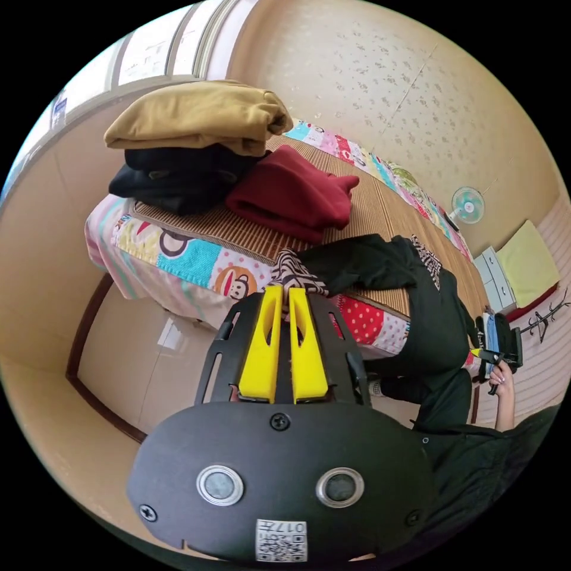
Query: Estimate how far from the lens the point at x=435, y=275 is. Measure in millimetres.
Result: The depth is 580mm.
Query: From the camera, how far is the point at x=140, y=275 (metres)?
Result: 0.315m from the camera.
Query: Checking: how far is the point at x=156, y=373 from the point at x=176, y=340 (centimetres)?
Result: It's about 24.9cm.
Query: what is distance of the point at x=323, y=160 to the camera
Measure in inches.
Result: Roughly 28.9in.
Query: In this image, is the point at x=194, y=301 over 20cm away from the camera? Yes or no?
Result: yes
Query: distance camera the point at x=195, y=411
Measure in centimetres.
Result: Looks like 4.7cm.
